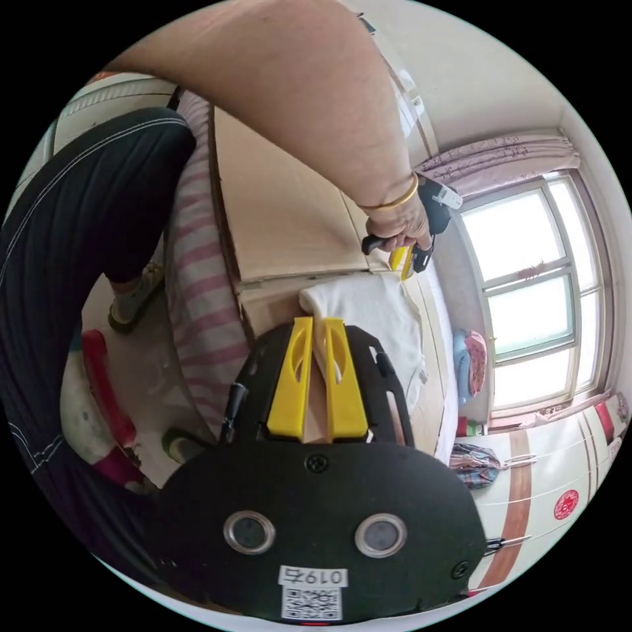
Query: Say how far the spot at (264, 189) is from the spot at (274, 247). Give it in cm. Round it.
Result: 10
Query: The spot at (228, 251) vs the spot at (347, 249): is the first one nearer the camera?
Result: Yes
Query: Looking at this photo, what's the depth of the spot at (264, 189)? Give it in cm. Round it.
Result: 22
